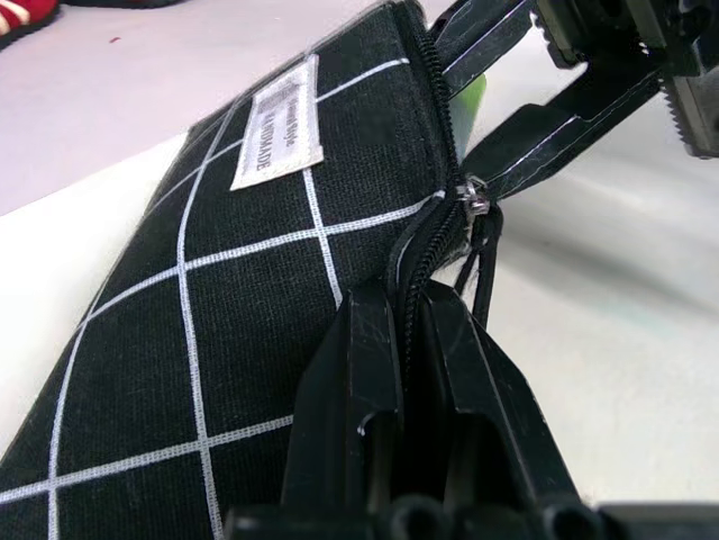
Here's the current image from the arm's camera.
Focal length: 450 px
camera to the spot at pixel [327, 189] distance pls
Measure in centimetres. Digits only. 11.1
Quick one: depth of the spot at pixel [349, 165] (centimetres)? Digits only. 11.2
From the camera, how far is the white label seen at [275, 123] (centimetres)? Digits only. 13.8
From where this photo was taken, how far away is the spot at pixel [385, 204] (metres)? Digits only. 0.104
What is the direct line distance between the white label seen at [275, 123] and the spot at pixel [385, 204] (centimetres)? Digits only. 5.6
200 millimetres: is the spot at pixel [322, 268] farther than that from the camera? nope
